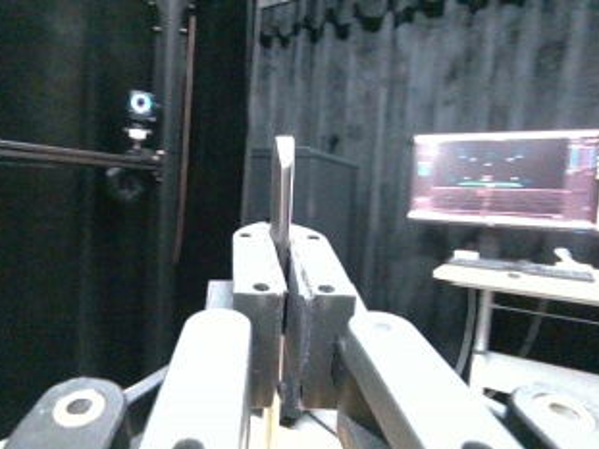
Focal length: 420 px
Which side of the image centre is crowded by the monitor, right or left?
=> Right.
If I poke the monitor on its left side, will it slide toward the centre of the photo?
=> No.
